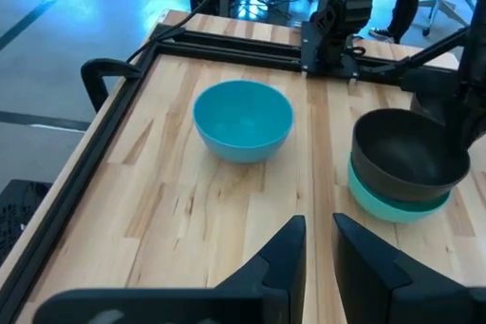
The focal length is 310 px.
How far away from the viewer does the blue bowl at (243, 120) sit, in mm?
About 527 mm.
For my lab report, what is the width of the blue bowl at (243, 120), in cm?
About 15 cm.
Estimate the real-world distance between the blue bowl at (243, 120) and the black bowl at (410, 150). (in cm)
About 27 cm.
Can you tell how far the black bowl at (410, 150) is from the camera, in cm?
About 46 cm.
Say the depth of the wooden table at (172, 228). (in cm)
About 41 cm.
